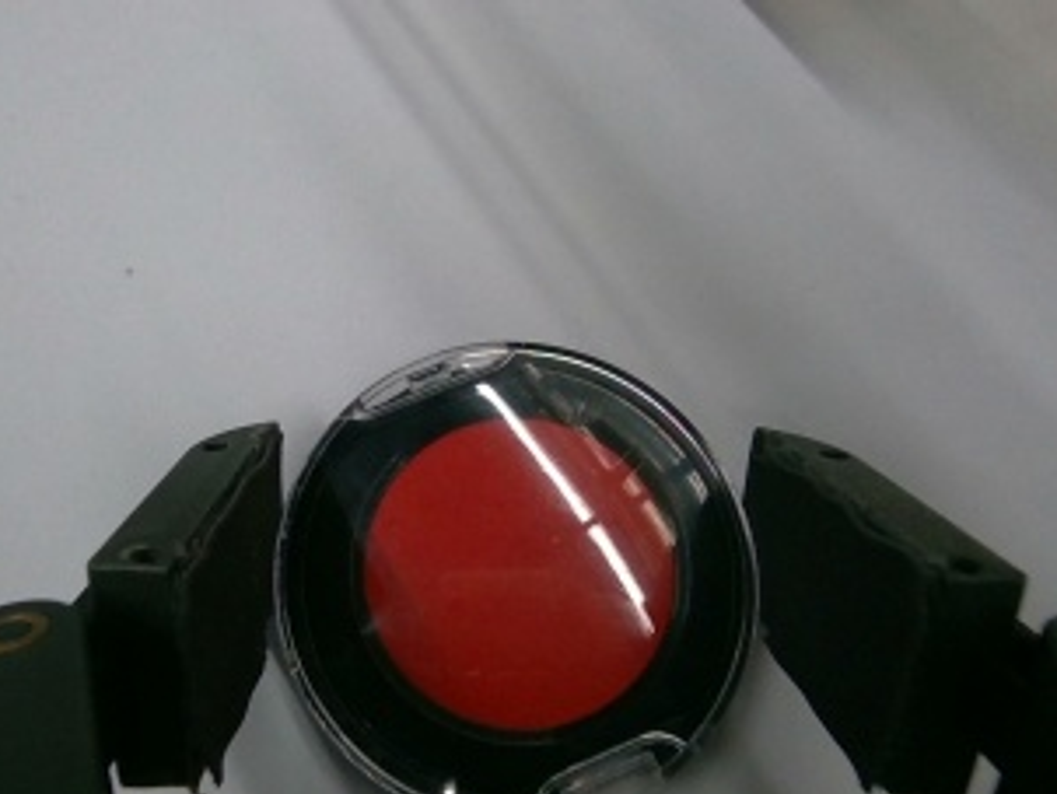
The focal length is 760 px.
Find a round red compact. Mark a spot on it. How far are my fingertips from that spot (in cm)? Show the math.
Where the fingertips would meet: pixel (495, 477), depth ≈ 11.2 cm
Round red compact: pixel (516, 571), depth ≈ 8.3 cm
Ahead = object depth - fingertip depth = 8.3 - 11.2 = -2.9 cm
Right of the fingertips ≈ 0.0 cm
Down from the fingertips ≈ 0.8 cm
Straight-line distance = √(ahead² + right² + down²) = √((-2.9)² + 0.0² + 0.8²) = 3.0 cm
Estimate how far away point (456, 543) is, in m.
0.084
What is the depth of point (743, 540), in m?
0.084
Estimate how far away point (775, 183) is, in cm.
12.5
